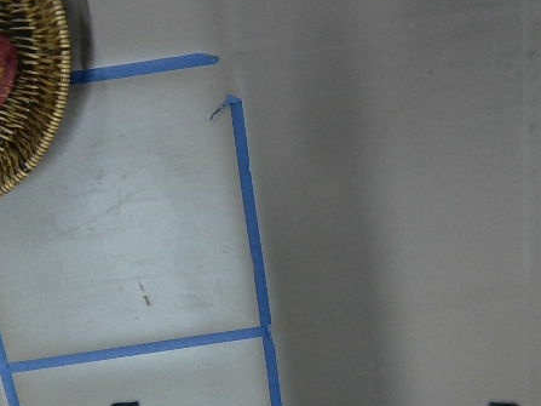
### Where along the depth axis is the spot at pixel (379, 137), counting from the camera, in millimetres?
Its depth is about 475 mm.

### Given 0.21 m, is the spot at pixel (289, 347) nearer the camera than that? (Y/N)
N.

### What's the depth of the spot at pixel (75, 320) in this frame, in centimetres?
Around 48.9 cm.

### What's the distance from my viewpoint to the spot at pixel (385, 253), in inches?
Roughly 19.5 in from the viewpoint.

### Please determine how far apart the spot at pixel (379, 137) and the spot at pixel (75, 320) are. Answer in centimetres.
That's roughly 30.9 cm.

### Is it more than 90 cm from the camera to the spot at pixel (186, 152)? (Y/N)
N.

